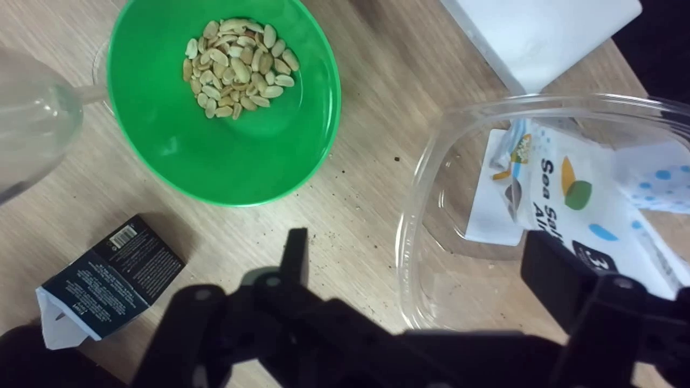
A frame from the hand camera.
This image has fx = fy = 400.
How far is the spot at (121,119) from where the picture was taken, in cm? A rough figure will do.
27
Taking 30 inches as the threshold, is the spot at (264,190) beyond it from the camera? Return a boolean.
False
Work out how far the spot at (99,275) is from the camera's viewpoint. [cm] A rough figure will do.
33
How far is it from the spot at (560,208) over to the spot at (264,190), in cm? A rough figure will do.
19
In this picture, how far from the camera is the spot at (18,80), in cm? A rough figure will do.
19
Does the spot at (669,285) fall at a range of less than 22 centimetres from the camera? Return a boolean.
True
